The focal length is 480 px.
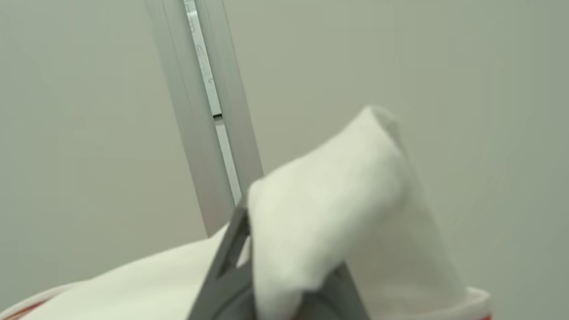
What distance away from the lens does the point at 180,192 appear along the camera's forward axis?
0.49m

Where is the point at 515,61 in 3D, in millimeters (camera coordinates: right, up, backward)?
(206, 88, -437)

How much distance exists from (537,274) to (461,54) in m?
0.22

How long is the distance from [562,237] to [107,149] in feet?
1.49

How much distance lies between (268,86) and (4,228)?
1.126 ft

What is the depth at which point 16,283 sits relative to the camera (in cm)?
53.1

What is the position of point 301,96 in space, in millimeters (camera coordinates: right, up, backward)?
(15, 61, -463)

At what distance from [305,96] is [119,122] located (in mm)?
194

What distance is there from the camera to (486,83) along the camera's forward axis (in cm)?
44.2

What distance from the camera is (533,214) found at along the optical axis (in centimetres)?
45.8

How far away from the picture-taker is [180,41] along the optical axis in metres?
0.46

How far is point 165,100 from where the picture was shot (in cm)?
47.7

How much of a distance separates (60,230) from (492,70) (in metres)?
0.47

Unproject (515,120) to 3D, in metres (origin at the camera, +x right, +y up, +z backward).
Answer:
(0.209, 0.036, -0.445)

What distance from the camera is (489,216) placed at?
462mm

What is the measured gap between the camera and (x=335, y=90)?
45.9cm

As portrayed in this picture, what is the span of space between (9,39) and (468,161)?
484 mm

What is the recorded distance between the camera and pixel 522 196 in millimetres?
456
